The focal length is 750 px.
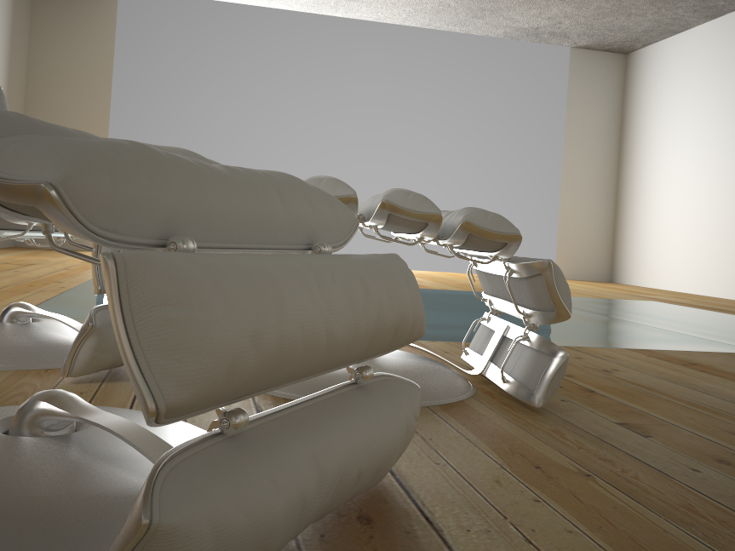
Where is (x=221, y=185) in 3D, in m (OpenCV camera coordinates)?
(-0.15, -0.09, 0.76)

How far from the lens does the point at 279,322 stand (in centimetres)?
62

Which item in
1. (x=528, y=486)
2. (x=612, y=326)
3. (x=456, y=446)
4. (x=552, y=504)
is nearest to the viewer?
(x=552, y=504)

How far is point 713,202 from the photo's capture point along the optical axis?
652cm

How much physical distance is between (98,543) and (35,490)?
0.09 m

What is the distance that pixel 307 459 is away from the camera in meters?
0.72

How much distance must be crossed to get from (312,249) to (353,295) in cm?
16

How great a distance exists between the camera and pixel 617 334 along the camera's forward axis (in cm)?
300

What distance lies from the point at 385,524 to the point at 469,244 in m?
0.75

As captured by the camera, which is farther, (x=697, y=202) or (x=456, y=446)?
(x=697, y=202)

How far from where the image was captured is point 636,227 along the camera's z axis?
766 cm

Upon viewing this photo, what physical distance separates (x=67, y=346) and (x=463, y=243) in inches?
35.0

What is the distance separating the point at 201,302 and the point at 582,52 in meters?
8.06

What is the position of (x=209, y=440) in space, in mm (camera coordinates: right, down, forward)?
(-132, 137, 636)

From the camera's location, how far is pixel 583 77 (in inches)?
311

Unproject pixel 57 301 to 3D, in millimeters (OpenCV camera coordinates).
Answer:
(-1148, 94, 2808)

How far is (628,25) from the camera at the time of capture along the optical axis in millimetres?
6949

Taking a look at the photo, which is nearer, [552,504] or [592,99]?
[552,504]

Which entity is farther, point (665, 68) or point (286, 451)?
point (665, 68)

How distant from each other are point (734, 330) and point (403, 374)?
2525 mm

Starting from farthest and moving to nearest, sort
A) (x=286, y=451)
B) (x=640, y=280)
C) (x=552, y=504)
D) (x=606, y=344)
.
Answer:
(x=640, y=280)
(x=606, y=344)
(x=552, y=504)
(x=286, y=451)

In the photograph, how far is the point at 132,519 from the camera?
1.75 ft

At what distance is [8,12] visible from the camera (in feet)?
19.7
